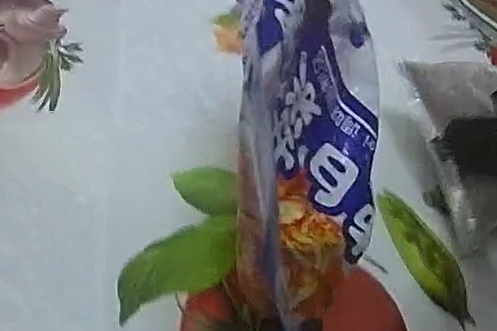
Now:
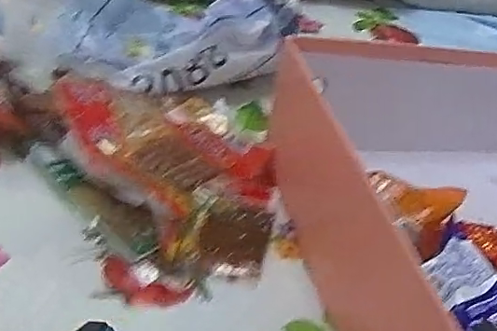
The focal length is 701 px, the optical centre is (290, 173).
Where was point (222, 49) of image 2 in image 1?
out of view
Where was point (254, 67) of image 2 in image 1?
out of view
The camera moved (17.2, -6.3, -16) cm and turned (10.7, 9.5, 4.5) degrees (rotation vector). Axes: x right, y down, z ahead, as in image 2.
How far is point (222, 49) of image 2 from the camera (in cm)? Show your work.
Match in image 1: out of view, so can't triangulate
Estimated depth ≈ 64.9 cm
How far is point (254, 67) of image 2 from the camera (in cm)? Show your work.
Match in image 1: out of view, so can't triangulate
Estimated depth ≈ 68.4 cm
